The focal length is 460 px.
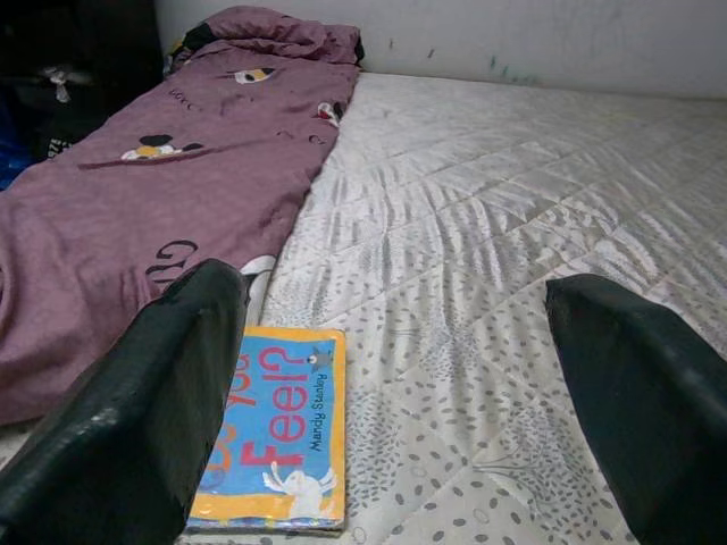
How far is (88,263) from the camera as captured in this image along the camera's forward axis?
0.409 metres

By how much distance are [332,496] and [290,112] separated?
2.635 ft

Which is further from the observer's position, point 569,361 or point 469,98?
point 469,98

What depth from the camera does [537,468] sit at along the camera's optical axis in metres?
0.355

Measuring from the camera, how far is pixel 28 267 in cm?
38.6

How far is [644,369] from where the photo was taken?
2.69 inches

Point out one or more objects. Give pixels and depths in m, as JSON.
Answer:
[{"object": "book", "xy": [273, 426], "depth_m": 0.363}]

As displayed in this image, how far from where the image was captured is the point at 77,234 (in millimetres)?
547

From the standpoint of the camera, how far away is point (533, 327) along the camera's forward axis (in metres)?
0.492

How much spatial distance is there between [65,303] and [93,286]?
2.8 cm

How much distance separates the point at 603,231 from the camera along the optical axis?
67.8 centimetres

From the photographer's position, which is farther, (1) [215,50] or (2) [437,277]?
(1) [215,50]

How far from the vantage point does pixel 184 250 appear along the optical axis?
529 mm

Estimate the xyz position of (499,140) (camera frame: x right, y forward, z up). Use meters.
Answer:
(0.289, 0.980, 0.270)

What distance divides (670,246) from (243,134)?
71.8 centimetres

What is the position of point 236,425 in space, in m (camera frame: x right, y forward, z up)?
(-0.099, 0.359, -0.124)

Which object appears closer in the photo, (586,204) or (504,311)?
(504,311)

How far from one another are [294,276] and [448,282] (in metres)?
0.182
